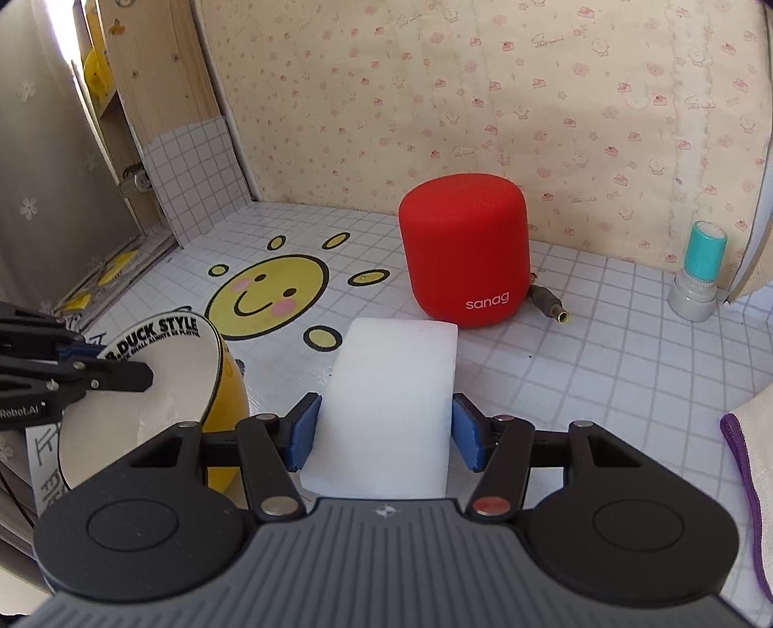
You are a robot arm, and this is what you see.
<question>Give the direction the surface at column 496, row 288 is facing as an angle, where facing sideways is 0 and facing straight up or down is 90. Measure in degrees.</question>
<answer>7</answer>
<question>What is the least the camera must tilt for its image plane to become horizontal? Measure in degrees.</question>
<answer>50</answer>
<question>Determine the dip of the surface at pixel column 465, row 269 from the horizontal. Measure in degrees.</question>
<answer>85</answer>
